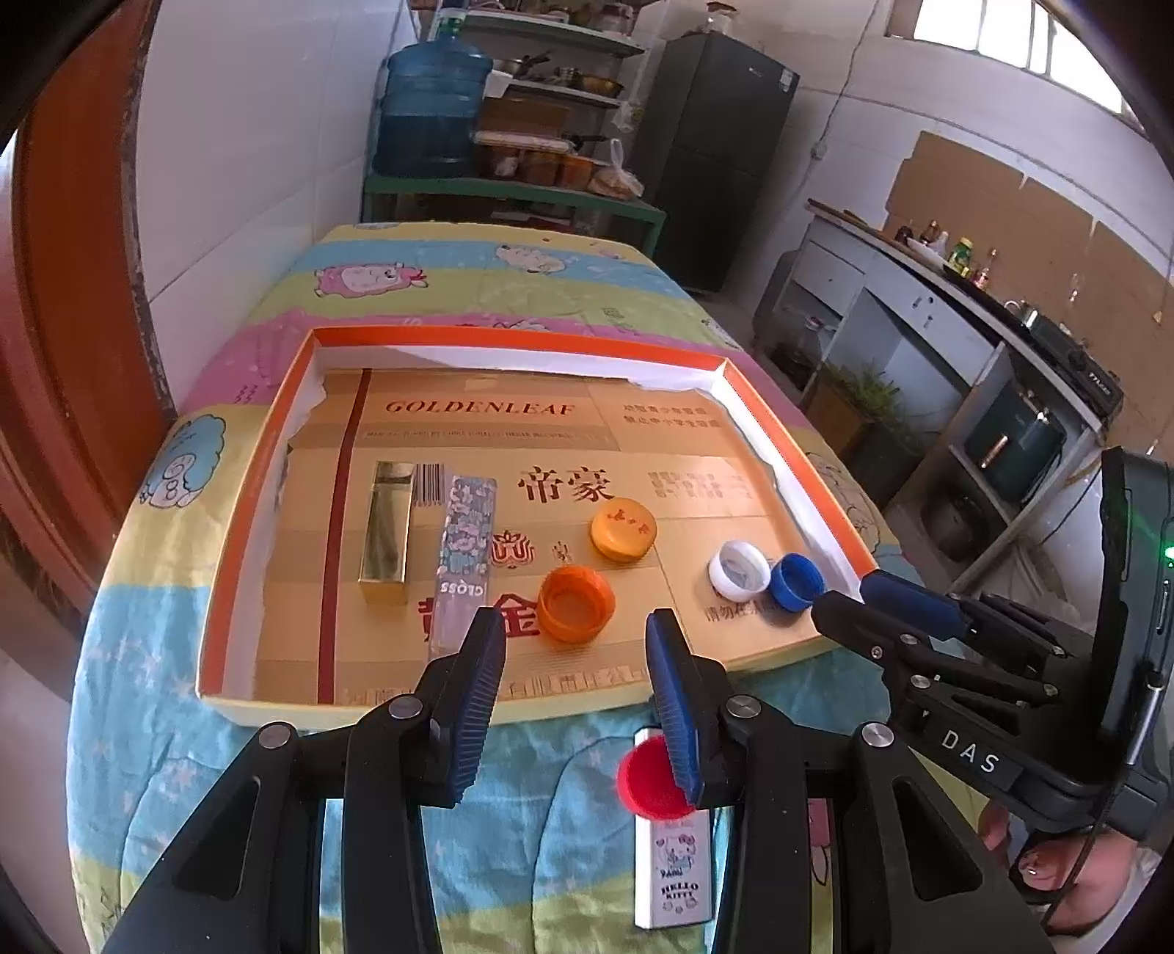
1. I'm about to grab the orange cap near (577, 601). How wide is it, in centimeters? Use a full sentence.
The orange cap near (577, 601) is roughly 3.0 centimeters across.
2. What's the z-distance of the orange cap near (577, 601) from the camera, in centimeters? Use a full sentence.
The camera sees the orange cap near (577, 601) at a depth of 18.2 centimeters.
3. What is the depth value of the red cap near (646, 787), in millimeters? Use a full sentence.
The red cap near (646, 787) appears at a camera distance of 122 millimeters.
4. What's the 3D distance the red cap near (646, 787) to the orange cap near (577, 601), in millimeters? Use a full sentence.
The actual distance between the red cap near (646, 787) and the orange cap near (577, 601) is close to 81 millimeters.
